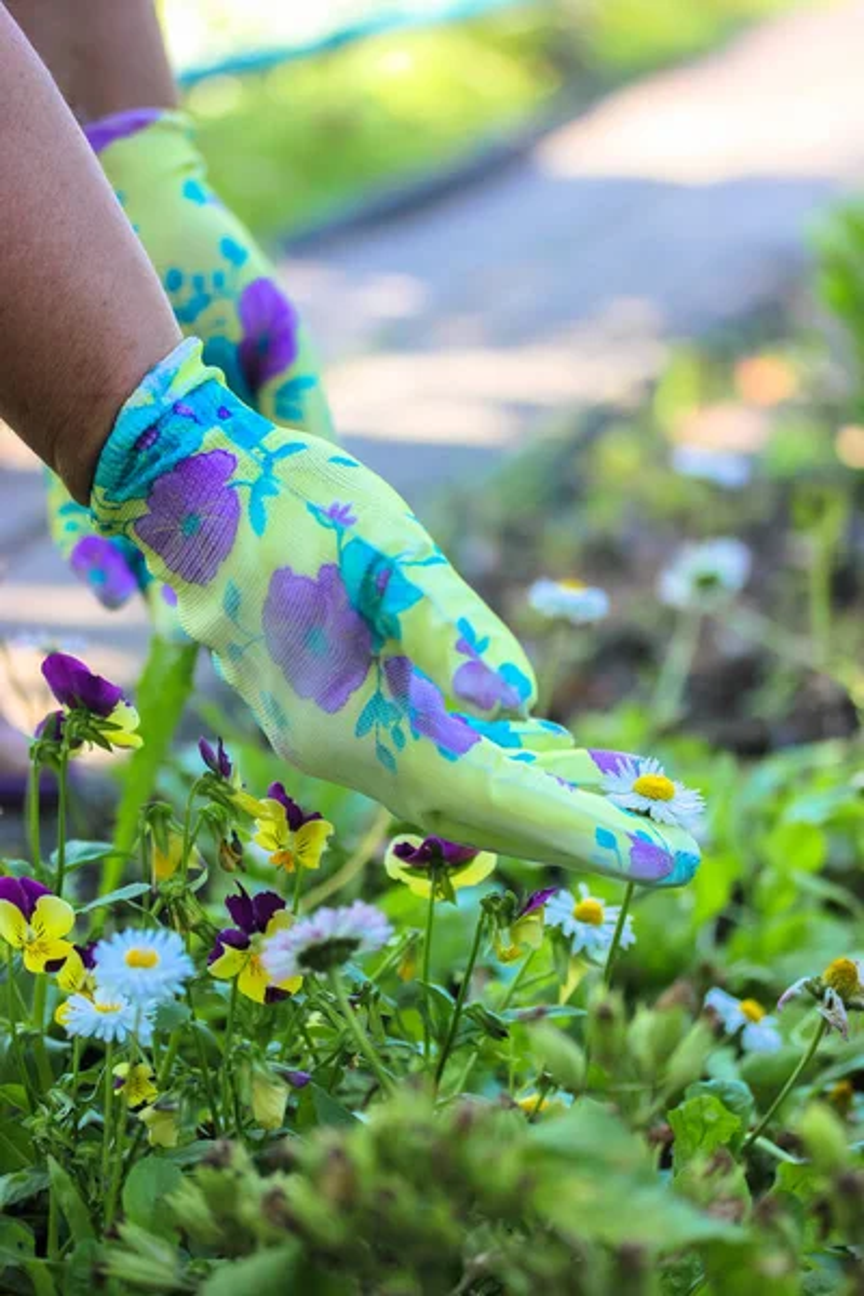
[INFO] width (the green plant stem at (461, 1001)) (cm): 0.2
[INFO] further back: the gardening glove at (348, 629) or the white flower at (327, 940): gardening glove
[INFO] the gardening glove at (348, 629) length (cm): 20.9
